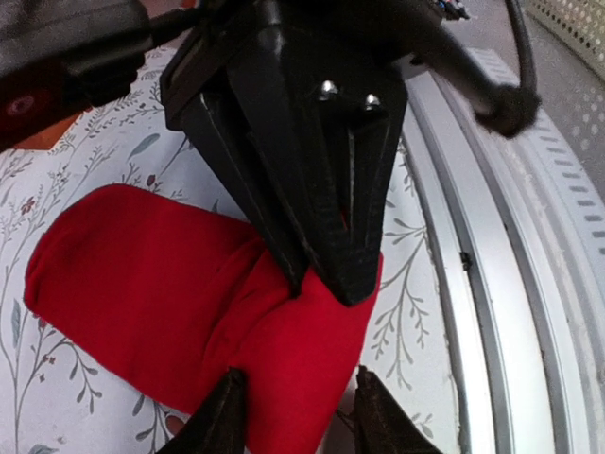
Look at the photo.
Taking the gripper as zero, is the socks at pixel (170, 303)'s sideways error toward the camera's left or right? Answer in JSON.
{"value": "left"}

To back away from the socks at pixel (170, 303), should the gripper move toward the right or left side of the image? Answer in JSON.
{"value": "right"}

